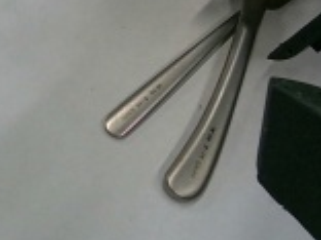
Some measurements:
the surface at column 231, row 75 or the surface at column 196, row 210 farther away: The surface at column 231, row 75.
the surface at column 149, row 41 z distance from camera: 9.8 in.
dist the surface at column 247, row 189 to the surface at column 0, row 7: 6.1 in.
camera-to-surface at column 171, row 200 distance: 8.4 in.
